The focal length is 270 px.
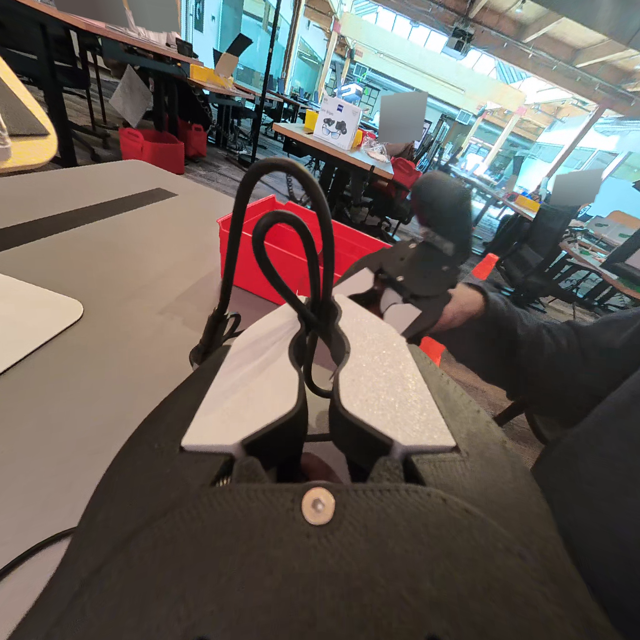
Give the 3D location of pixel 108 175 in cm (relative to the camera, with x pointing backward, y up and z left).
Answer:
(-60.4, 32.4, 47.5)

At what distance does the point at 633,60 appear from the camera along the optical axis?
417.5 cm

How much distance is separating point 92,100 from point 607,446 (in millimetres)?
5073

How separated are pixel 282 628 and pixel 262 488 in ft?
0.06

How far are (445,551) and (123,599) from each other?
0.05m

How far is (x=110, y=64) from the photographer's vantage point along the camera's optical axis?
8.955 ft

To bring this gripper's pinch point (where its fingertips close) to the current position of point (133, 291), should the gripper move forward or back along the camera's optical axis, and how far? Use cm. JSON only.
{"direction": "forward", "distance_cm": 23.0}

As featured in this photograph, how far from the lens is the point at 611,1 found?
8.561 feet

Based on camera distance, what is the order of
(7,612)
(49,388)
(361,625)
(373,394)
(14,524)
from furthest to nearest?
(49,388)
(14,524)
(7,612)
(373,394)
(361,625)

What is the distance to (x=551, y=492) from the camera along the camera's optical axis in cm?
26.4

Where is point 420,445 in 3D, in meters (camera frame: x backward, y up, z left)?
(-0.063, -0.029, -0.024)

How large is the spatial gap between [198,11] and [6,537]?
7.77 m

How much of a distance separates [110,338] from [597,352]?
0.58 m

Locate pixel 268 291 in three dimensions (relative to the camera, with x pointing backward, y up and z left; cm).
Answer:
(-43.8, 4.6, 8.3)

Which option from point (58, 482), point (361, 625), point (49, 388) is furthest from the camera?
point (49, 388)

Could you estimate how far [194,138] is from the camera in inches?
114.13

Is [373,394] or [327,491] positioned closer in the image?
[327,491]

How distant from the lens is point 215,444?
63mm

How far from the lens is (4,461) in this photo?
0.675 ft

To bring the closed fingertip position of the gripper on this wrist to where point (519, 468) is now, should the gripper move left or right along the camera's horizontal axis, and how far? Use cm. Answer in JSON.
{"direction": "right", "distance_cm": 4.3}

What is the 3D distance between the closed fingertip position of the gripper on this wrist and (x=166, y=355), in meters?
0.26

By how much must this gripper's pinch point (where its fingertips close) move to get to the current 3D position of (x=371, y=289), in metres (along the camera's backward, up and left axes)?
(-0.124, 0.020, -0.051)

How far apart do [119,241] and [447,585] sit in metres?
0.56

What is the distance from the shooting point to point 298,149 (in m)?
1.71

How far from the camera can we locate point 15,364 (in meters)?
0.26

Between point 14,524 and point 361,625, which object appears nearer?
point 361,625

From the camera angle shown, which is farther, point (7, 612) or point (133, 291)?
point (133, 291)
